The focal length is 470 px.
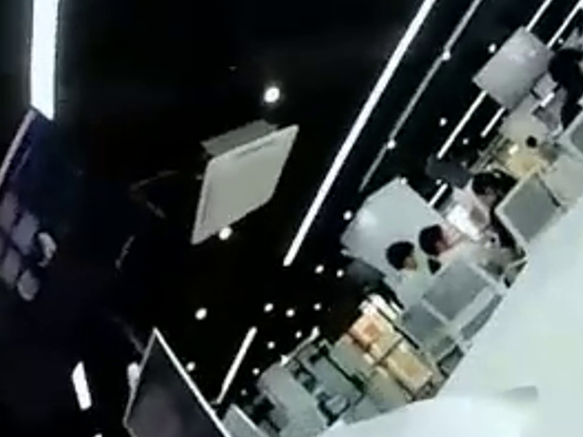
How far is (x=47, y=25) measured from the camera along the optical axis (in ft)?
5.05

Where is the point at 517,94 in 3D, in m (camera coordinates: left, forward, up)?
(-1.508, 2.864, 0.903)

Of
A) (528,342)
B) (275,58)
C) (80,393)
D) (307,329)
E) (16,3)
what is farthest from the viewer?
(307,329)

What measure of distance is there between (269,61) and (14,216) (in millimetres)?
2804

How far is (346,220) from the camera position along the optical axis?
5536 mm

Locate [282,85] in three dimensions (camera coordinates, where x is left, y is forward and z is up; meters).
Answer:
(0.083, 3.594, 1.054)

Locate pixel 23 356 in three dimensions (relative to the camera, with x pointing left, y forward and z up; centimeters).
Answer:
(55.1, 80.6, -25.3)

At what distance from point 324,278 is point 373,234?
77.0 centimetres

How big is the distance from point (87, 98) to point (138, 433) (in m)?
2.13

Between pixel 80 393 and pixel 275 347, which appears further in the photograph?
pixel 275 347

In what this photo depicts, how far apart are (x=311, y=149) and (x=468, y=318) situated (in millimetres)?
2389

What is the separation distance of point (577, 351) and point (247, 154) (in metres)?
3.17

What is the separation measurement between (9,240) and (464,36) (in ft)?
17.69

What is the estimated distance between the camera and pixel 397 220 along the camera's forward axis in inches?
206.98

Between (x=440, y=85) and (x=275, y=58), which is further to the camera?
(x=440, y=85)

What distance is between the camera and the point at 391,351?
4.51 metres

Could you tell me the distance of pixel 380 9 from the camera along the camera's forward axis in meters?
3.70

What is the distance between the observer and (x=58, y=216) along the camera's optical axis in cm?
75.0

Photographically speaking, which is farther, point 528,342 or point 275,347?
point 275,347

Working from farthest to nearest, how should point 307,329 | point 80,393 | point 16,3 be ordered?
point 307,329, point 80,393, point 16,3

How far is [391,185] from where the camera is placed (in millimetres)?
5372

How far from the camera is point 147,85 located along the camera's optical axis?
2702 mm

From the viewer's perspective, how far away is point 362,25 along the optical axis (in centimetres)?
369.8
